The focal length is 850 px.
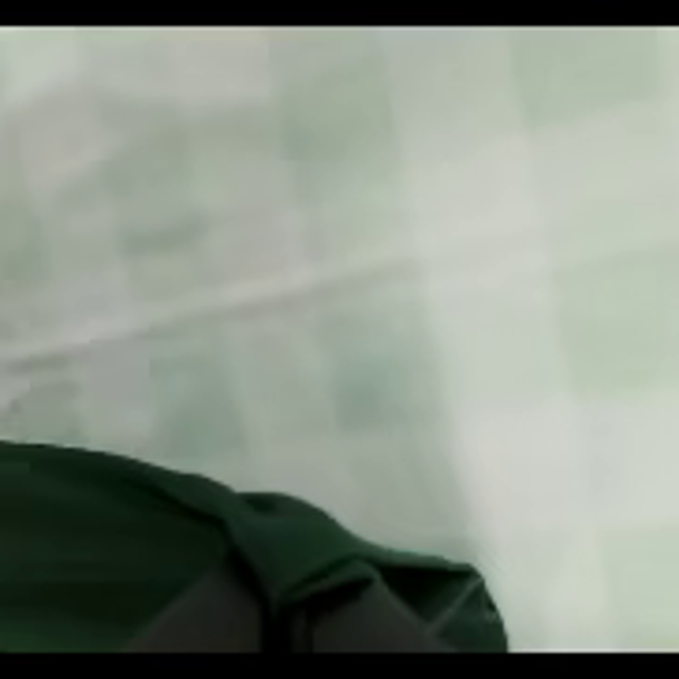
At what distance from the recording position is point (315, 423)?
318 mm

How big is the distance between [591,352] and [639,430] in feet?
0.093

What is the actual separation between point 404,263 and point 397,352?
0.031 meters

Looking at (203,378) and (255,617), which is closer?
(255,617)

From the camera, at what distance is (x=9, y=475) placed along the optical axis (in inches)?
14.39

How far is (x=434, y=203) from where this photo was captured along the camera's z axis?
0.291 metres

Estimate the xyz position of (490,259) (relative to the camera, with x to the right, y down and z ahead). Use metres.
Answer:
(0.049, -0.026, 0.286)

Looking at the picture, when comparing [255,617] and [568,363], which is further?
[568,363]

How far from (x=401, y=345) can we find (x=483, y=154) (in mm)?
68

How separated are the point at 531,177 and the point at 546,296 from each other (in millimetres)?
38

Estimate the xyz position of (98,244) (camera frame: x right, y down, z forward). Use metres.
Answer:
(-0.099, -0.039, 0.347)

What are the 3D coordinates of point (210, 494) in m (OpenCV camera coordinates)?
(-0.051, 0.062, 0.337)

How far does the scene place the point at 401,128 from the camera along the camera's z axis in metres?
0.293

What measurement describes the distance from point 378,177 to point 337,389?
0.252 ft

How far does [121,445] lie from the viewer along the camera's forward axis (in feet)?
1.164

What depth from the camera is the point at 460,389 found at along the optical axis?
29.5 centimetres

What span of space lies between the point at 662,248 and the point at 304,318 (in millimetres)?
121

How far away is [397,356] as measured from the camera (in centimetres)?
30.3

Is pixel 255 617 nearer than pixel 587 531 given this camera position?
Yes

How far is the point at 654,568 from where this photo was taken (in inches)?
10.85

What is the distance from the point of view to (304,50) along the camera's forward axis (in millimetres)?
303
